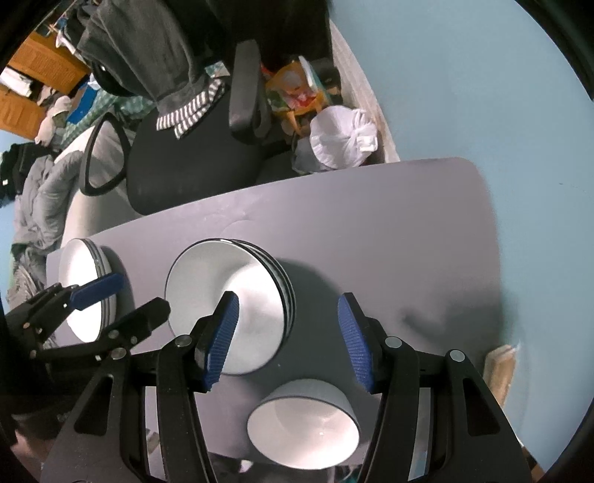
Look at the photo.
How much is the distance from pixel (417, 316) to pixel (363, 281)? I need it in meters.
0.070 meters
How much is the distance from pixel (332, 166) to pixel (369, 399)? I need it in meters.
0.573 meters
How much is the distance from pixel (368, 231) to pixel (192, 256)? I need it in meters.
0.165 meters
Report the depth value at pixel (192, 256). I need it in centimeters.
18.4 centimeters
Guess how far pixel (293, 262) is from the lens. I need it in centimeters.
22.8 centimeters
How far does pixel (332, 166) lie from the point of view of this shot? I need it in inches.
24.3 inches
